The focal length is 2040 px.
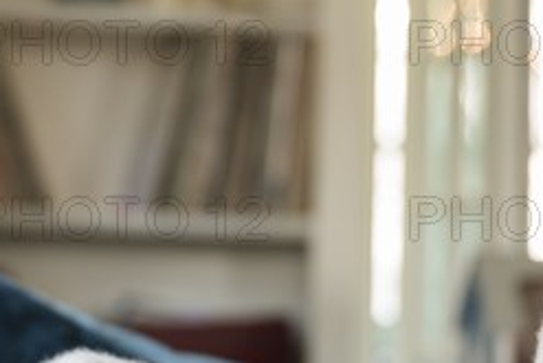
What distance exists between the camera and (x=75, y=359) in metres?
1.44

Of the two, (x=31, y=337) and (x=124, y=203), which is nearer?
(x=31, y=337)

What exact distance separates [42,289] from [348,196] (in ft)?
1.99

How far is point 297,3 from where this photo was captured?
13.0ft

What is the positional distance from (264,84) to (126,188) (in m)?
0.33

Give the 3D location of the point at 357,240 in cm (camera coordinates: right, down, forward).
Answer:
(16, 11, 376)

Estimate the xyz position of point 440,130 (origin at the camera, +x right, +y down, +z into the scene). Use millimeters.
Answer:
(327, -98, 3954)

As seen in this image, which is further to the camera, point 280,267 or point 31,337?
point 280,267

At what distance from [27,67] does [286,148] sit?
525 mm

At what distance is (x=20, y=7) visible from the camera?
12.2ft

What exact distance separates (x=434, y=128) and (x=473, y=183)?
0.87 feet

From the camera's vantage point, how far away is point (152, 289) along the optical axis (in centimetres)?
391

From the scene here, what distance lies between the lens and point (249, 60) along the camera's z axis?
3.84 metres

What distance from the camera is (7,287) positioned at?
65.7 inches

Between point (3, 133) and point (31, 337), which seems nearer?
point (31, 337)

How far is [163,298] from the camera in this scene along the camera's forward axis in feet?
12.8

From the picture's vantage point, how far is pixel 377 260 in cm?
408

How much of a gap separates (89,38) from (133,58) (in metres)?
0.09

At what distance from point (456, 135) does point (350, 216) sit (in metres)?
0.26

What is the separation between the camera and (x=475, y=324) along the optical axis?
3.21 metres

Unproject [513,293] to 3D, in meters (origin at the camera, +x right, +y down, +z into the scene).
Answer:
(0.36, 0.17, 3.08)
